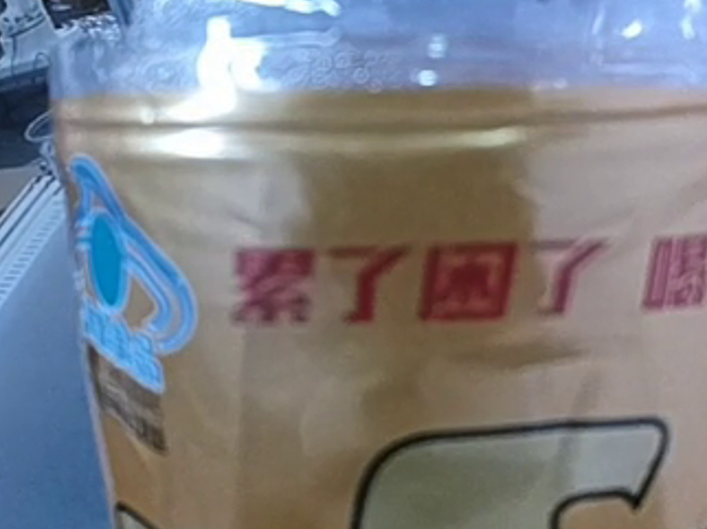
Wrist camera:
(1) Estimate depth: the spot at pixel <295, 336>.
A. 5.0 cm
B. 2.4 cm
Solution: A.
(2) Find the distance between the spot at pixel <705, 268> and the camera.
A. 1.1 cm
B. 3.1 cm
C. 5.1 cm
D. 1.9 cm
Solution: C.
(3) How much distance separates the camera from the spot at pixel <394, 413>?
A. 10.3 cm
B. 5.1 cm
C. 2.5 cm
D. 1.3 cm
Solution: B.
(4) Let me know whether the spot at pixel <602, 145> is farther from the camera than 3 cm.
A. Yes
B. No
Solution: A.
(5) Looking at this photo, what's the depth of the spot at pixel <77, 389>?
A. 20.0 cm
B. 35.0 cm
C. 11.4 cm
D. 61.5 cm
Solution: D.
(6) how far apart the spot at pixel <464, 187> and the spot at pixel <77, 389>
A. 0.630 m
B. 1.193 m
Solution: A.
